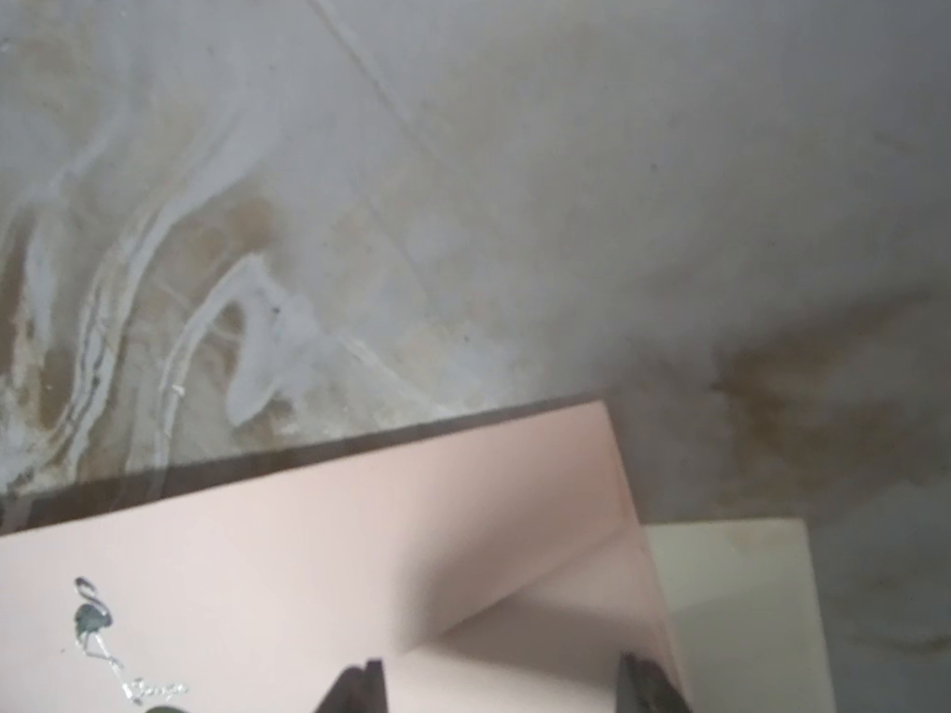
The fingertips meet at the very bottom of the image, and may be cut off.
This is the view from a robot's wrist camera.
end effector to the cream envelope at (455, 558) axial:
13 mm
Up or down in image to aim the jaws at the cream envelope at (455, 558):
up
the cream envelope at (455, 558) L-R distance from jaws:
left: 8 mm
